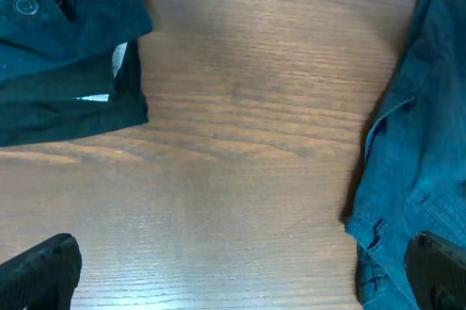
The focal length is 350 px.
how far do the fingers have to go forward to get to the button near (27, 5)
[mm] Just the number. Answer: 203
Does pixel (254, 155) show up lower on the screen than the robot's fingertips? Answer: no
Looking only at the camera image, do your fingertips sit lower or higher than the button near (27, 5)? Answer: lower
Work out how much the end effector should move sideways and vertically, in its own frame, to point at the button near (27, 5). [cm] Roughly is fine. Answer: left 16, then up 4
